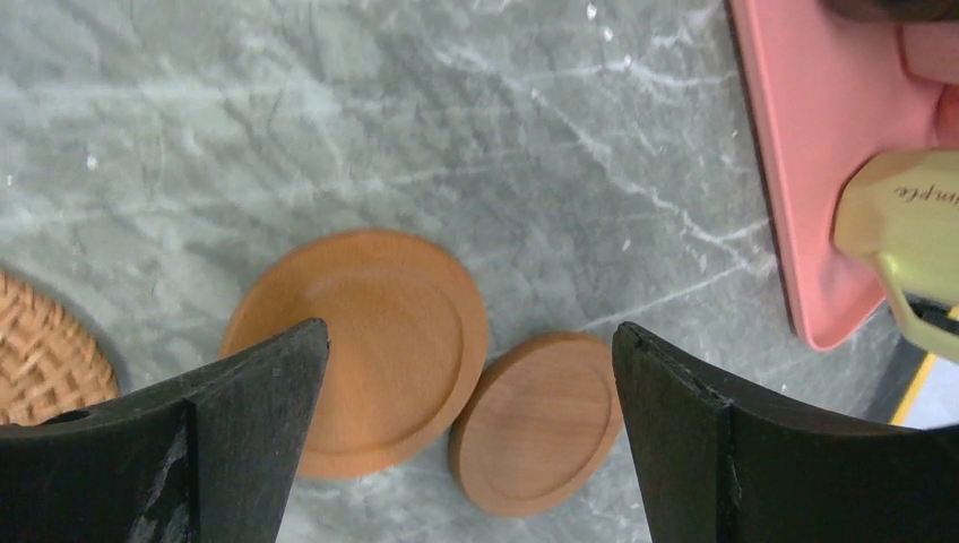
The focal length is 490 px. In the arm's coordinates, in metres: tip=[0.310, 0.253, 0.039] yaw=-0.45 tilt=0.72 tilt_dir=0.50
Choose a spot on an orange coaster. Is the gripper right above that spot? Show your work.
Orange coaster: at (371, 279)
Spot straight below the gripper: (438, 303)
Error right in the image ≈ -0.022 m
Error up in the image ≈ 0.011 m
Image right, in the arm's axes = (cos(yaw), sin(yaw)) = (cos(-0.45), sin(-0.45)) = (0.900, -0.435)
Image up, in the arm's axes = (-sin(yaw), cos(yaw)) = (0.435, 0.900)
Move = error right × image right + error up × image up = -0.022 × (0.900, -0.435) + 0.011 × (0.435, 0.900) = (-0.015, 0.019) m
Goal = tip + move = (0.310, 0.253) + (-0.015, 0.019) = (0.295, 0.272) m
Length of the move = √((-0.015)² + 0.019²) = 0.024 m
Lined up (within 0.02 m)? 0.024 ≥ 0.02, so no
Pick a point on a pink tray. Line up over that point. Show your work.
Pink tray: at (840, 106)
Spot straight below the gripper: (438, 303)
Error right in the image ≈ 0.226 m
Error up in the image ≈ 0.066 m
Image right, in the arm's axes = (cos(yaw), sin(yaw)) = (cos(-0.45), sin(-0.45)) = (0.900, -0.435)
Image up, in the arm's axes = (-sin(yaw), cos(yaw)) = (0.435, 0.900)
Move = error right × image right + error up × image up = 0.226 × (0.900, -0.435) + 0.066 × (0.435, 0.900) = (0.232, -0.039) m
Goal = tip + move = (0.310, 0.253) + (0.232, -0.039) = (0.542, 0.214) m
Length of the move = √(0.232² + (-0.039)²) = 0.235 m
Lined up before moving (within 0.02 m)? 0.235 ≥ 0.02, so no
